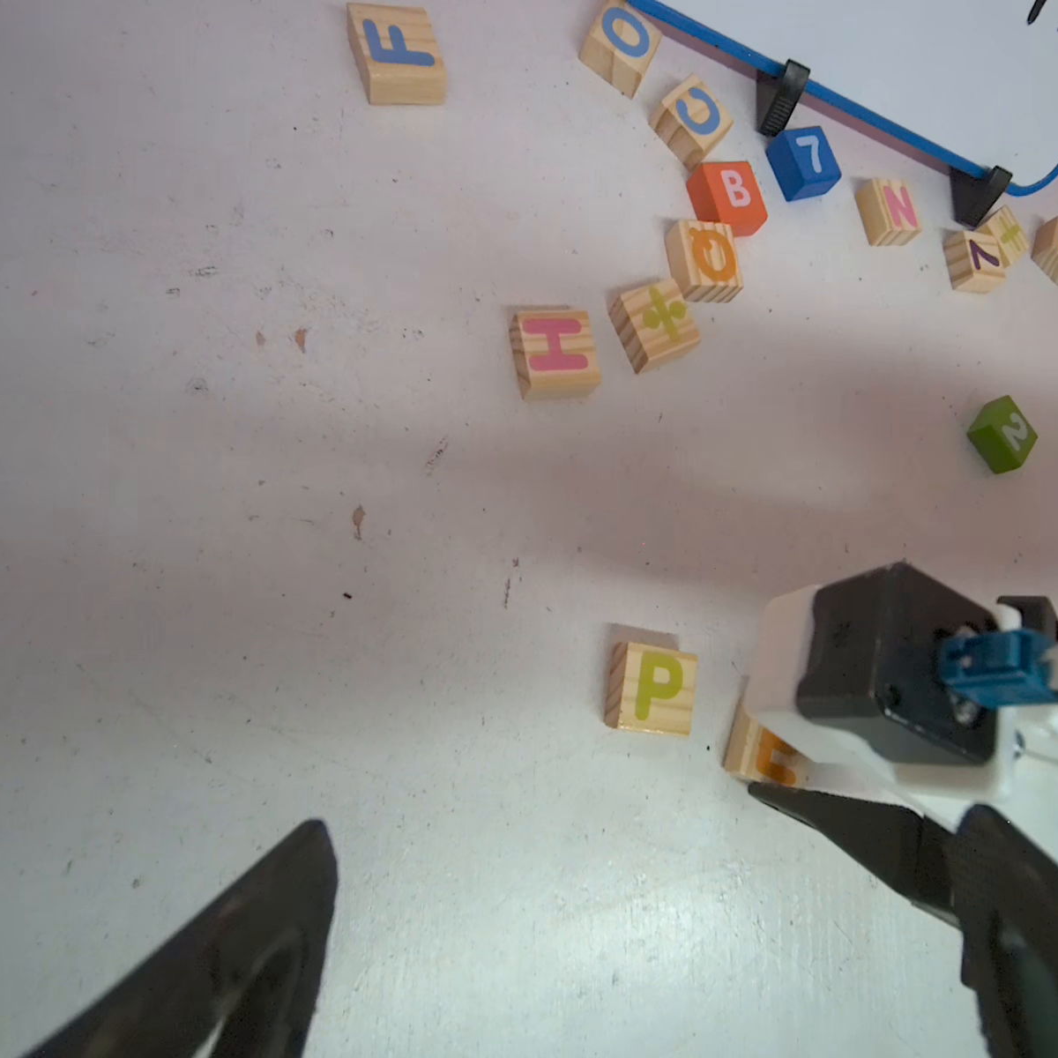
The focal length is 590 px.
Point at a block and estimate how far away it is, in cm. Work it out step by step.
Pixel: (402, 71)
Edge pixels: (353, 54), (440, 54)
Apparent span = 440 - 353 = 87 px
Actual span ≈ 3.2 cm
Distance from the camera = focal length × actual span / apparent span = 590 × 3.2 / 87 = 21.7 cm
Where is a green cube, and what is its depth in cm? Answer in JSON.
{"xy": [1002, 435], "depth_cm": 32.6}
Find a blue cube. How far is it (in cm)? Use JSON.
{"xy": [802, 160], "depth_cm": 30.4}
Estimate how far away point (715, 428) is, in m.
0.268
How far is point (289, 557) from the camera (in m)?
0.192
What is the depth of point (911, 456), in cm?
31.6
